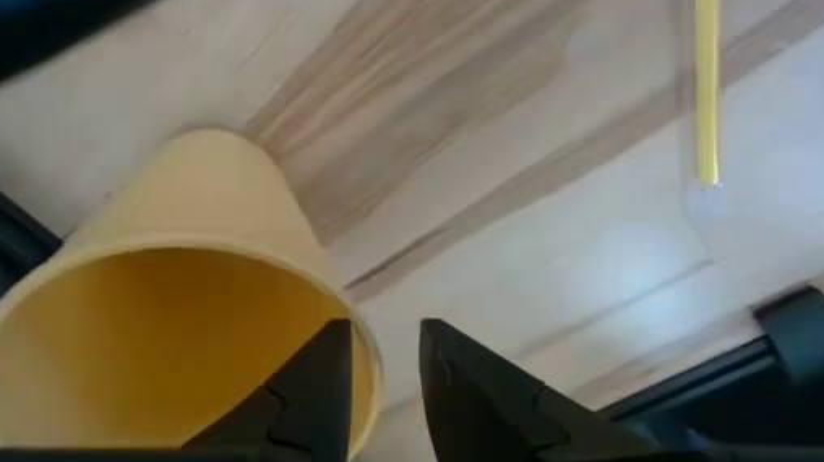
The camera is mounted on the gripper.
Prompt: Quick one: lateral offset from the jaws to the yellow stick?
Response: Right by 5 inches

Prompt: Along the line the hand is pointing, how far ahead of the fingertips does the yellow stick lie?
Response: 4 inches

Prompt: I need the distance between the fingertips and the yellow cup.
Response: 3 inches

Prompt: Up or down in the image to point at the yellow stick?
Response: Up

